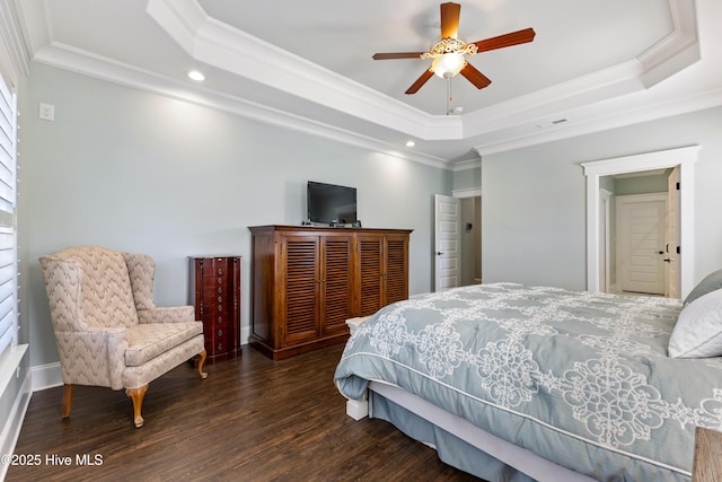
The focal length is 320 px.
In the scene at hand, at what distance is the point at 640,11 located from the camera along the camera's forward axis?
2.45 metres

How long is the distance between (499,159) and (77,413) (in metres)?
5.42

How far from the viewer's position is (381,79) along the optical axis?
3.45 meters

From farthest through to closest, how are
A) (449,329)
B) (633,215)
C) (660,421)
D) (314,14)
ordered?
(633,215) → (314,14) → (449,329) → (660,421)

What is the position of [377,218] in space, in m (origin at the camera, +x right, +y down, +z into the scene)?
(0.25, -0.35, 4.97)

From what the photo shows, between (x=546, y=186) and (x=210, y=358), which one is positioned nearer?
(x=210, y=358)

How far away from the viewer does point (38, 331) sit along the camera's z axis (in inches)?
98.1

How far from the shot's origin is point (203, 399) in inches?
93.1

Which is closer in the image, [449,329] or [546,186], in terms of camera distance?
[449,329]

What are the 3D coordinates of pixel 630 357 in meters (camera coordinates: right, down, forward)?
(1.01, 0.44, 1.21)

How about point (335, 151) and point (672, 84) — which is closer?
point (672, 84)

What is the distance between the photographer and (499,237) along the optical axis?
16.1ft

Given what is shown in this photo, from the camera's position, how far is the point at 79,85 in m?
2.68

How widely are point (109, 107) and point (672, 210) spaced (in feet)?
18.9

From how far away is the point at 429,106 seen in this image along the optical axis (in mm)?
4160

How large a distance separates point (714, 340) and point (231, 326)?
3.31 m

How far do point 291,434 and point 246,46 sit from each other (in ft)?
10.0

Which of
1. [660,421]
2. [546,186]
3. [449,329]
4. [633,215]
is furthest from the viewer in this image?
[633,215]

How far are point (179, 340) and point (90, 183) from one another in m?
1.58

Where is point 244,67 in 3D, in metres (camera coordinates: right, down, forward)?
(-1.04, -1.55, 2.87)

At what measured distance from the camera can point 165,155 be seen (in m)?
3.07

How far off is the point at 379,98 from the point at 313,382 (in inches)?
126

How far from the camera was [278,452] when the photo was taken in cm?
179
